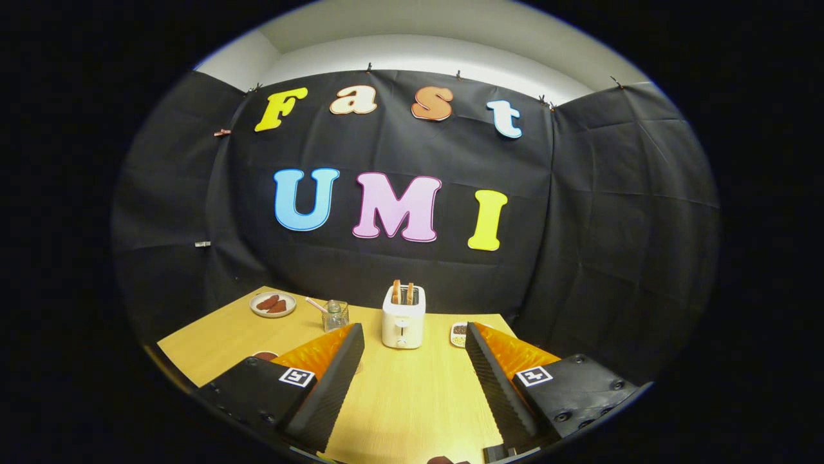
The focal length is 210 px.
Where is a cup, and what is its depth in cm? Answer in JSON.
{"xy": [336, 316], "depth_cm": 59.5}
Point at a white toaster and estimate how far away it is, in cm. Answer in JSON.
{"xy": [402, 314], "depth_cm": 53.2}
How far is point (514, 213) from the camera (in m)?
0.891
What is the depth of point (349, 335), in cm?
11.8
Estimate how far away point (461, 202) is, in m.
0.871
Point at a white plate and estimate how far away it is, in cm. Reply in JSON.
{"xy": [264, 295], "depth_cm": 72.3}
